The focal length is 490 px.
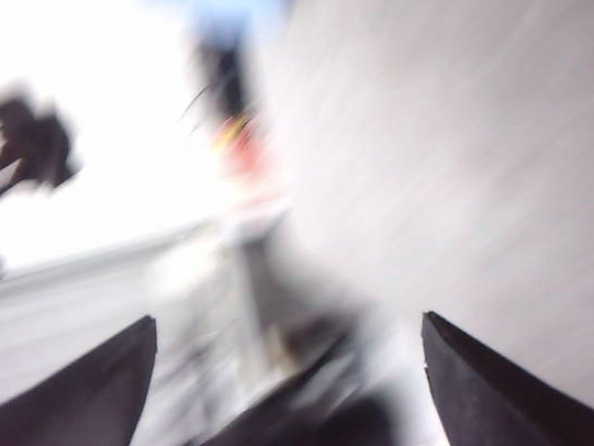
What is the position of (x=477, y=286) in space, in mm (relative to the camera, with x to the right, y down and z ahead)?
(115, 40, 323)

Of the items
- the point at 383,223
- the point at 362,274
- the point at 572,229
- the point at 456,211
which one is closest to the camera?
the point at 572,229

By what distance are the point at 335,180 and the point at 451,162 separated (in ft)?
0.755

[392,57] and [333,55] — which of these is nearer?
[392,57]

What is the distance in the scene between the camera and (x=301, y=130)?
61.7cm

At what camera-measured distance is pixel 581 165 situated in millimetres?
215

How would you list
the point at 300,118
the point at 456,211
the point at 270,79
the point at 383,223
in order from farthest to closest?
the point at 270,79 > the point at 300,118 > the point at 383,223 > the point at 456,211

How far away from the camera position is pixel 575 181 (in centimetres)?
22.1

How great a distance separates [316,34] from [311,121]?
0.107m

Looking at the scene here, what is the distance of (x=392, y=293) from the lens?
0.461 metres

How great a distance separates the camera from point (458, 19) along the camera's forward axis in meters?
0.270

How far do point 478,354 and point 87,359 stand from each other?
0.257 feet

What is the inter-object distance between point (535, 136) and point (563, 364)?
0.119 metres

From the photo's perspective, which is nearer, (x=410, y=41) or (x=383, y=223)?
(x=410, y=41)

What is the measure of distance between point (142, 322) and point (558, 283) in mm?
211

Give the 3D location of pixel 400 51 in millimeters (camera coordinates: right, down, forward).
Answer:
(71, -118, 341)

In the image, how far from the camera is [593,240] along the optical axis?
220mm

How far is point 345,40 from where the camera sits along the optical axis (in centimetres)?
42.3

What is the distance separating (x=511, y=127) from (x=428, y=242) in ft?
0.441

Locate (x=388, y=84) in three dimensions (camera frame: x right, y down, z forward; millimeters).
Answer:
(68, -103, 369)

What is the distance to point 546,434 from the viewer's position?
7.6 centimetres

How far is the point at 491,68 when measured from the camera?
25.3 cm
